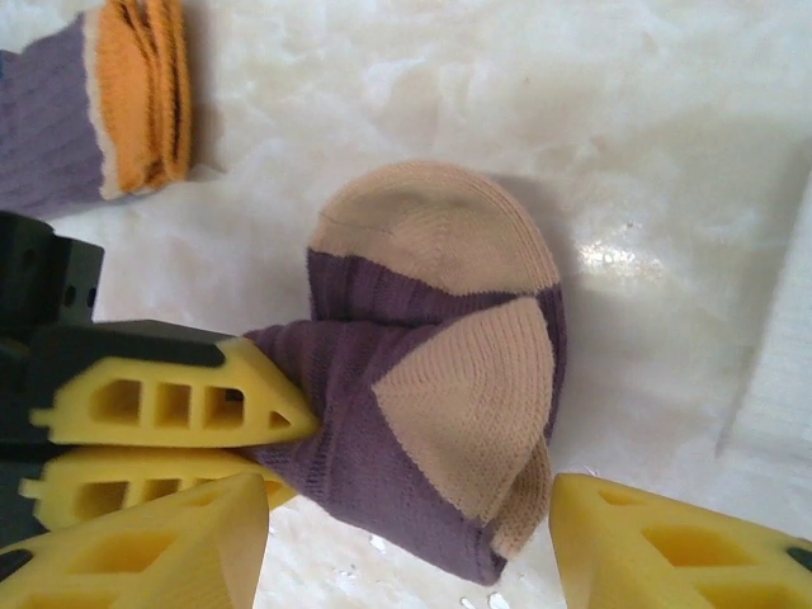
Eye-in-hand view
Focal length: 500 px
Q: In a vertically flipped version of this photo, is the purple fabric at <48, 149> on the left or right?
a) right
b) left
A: b
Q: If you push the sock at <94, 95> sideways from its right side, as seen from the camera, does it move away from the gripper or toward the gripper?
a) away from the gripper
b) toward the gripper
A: a
